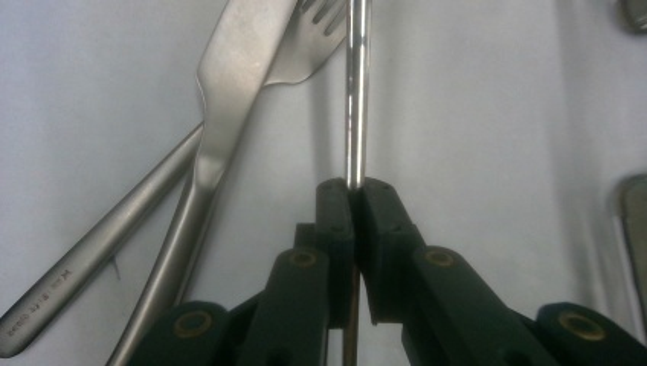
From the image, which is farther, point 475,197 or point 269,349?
point 475,197

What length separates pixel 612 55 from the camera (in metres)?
0.129

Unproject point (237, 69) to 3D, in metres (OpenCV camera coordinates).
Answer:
(-0.028, -0.038, 0.109)

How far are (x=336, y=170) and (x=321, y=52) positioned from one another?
0.141ft

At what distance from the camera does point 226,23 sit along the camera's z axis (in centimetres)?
10.8

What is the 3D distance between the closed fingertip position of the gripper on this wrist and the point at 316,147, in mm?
24

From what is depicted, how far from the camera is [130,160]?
11.7 cm

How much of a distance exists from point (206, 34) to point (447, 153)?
0.098m

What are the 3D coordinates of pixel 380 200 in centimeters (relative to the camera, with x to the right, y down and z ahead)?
(1.5, 0.5, 8.7)

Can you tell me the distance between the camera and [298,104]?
121 mm

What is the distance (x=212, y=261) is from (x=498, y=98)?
12.3 centimetres

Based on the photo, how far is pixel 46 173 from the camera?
0.115 m

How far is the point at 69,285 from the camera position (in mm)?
114

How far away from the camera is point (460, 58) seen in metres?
0.125

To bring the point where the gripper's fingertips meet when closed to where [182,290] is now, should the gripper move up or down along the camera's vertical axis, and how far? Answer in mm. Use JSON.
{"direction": "down", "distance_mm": 31}

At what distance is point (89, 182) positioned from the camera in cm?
11.6

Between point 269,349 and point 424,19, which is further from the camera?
point 424,19

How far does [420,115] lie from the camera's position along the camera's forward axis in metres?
0.124

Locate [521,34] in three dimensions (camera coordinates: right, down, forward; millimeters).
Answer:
(76, -57, 127)

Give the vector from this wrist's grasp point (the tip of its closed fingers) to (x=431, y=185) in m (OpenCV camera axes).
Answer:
(0.032, -0.006, 0.012)

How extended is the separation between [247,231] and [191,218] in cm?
2.0

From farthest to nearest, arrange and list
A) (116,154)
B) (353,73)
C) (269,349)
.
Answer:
(116,154) → (353,73) → (269,349)

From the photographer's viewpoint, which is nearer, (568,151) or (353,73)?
(353,73)

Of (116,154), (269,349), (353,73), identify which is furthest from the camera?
(116,154)

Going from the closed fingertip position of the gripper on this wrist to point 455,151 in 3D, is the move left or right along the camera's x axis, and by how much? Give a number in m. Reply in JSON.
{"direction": "right", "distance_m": 0.041}

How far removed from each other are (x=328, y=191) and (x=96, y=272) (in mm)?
88

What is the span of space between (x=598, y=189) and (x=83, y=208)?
19.3 cm
